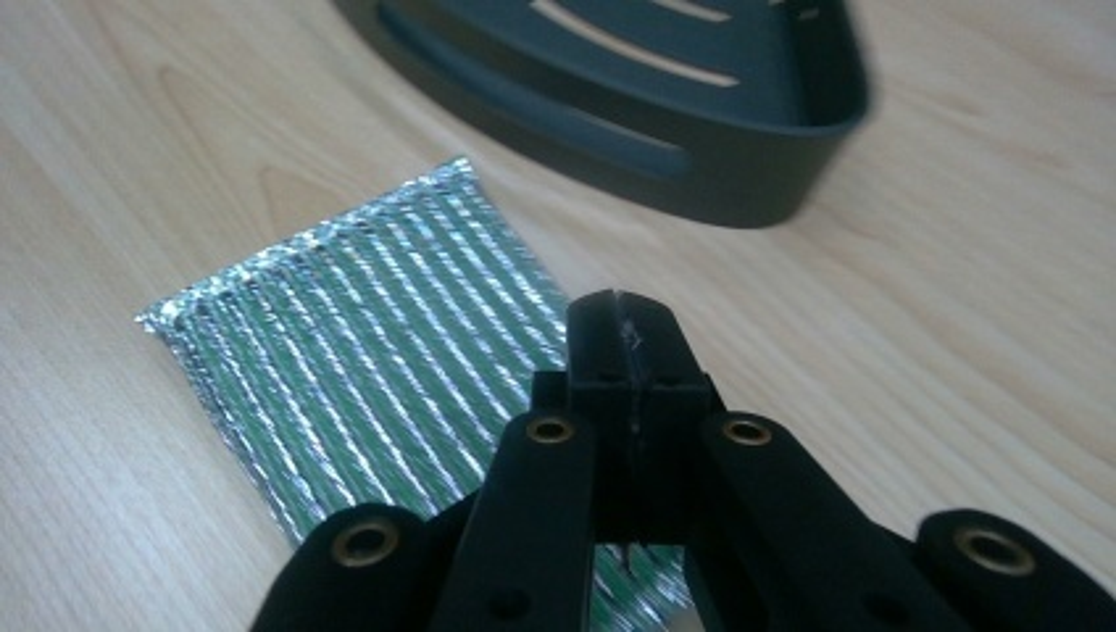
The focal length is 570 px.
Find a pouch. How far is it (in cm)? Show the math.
Pixel: (382, 356)
Endpoints: (235, 451), (529, 250)
Size in pixels = sqrt((529 - 235)**2 + (451 - 250)**2) = 356 px
True size ~ 9.2 cm
Distance from the camera = focal length * true size / size in pixels = 570 * 9.2 / 356 = 14.7 cm
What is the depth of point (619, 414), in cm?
8.0
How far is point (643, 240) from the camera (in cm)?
17.8
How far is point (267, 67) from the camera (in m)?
0.196
